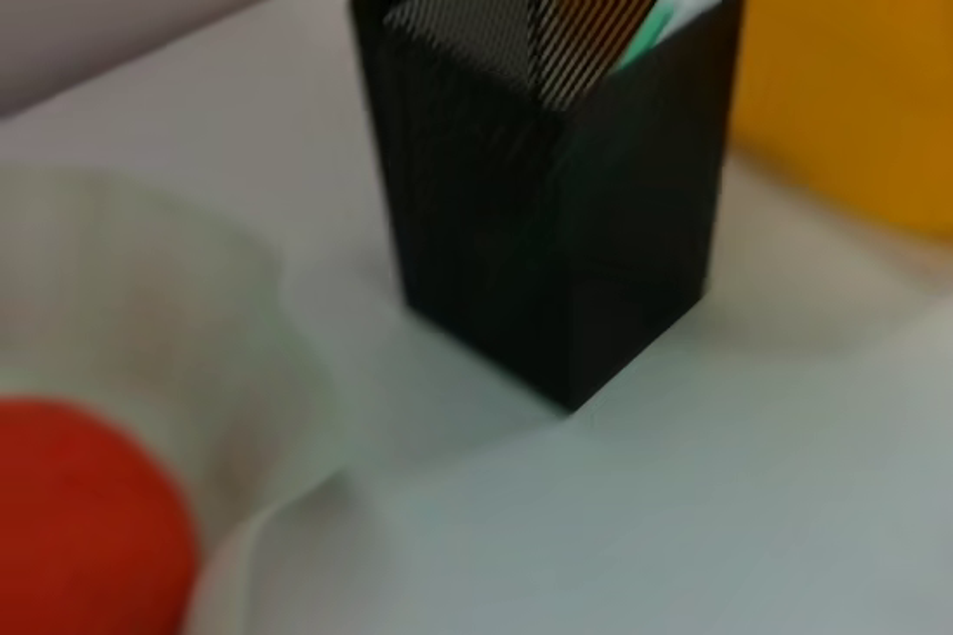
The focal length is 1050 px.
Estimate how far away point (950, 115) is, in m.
0.310
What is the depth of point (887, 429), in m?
0.310
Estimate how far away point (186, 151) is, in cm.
39.7
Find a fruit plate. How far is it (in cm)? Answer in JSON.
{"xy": [245, 451], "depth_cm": 28.0}
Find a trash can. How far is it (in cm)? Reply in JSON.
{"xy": [920, 96], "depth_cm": 31.4}
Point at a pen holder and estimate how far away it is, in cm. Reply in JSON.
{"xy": [547, 183], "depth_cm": 25.0}
